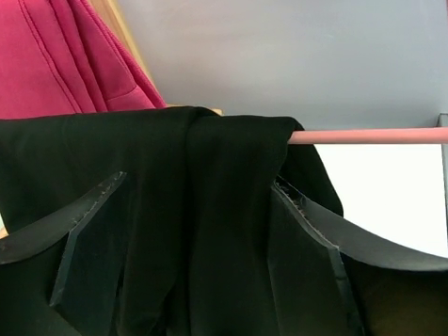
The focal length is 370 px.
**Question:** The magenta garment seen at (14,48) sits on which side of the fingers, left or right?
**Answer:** left

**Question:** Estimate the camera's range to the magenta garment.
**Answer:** about 35.9 centimeters

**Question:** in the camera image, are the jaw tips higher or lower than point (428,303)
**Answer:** higher

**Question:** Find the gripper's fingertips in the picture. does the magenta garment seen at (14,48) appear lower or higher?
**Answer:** higher

